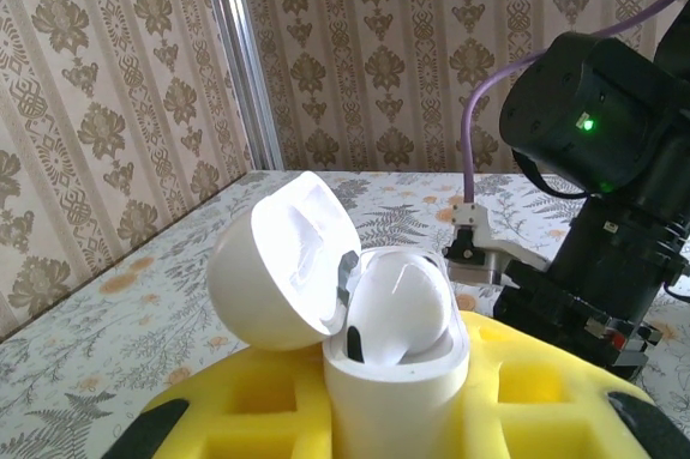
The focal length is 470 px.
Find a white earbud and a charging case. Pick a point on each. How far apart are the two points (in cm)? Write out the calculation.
White earbud: pixel (399, 314), depth: about 7.5 cm
Charging case: pixel (286, 266), depth: about 6.8 cm
Offset in the image plane: about 1.9 cm
Depth offset = 7.5 - 6.8 = 0.7 cm
Straight-line distance = sqrt(offset in the image plane^2 + depth offset^2) = sqrt(1.9^2 + 0.7^2) = 2.0 cm
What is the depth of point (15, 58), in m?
0.499
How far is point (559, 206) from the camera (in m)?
0.585
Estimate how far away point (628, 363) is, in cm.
24.7
